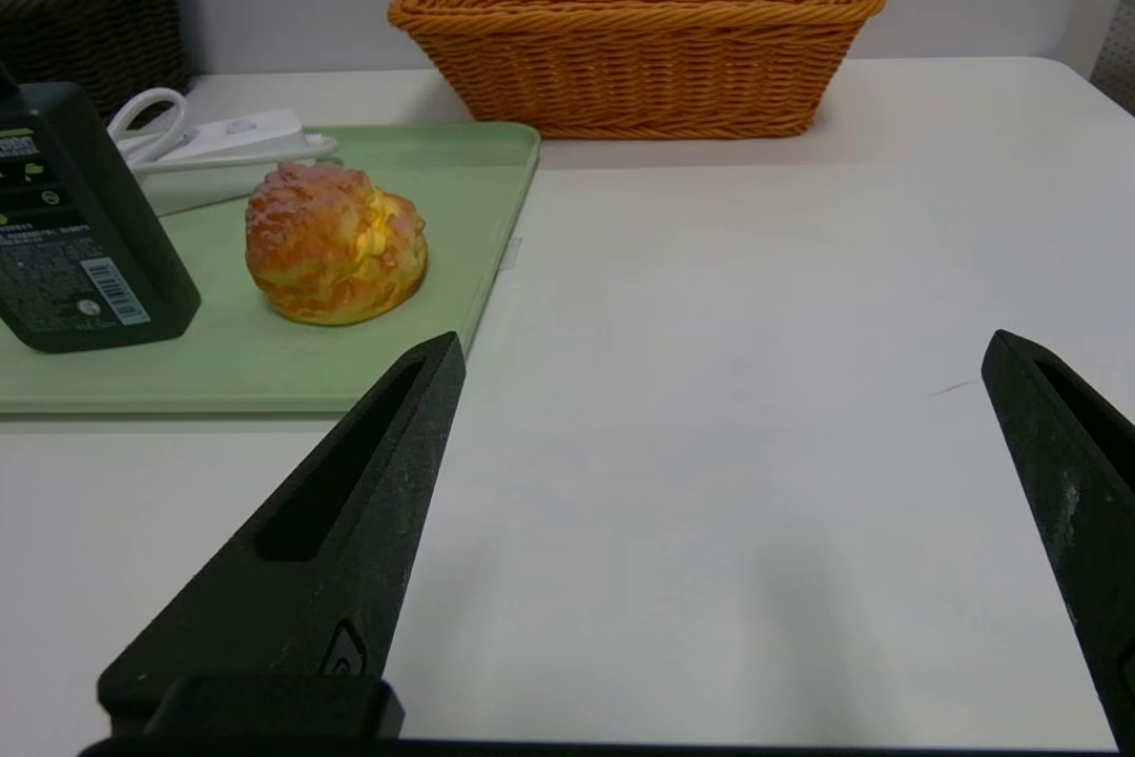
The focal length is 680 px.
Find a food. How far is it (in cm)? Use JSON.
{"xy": [336, 248], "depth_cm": 28.3}
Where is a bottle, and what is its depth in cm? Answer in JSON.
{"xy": [89, 287], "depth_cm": 27.8}
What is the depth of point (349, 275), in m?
0.290
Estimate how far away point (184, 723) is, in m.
0.053
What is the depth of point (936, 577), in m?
0.207
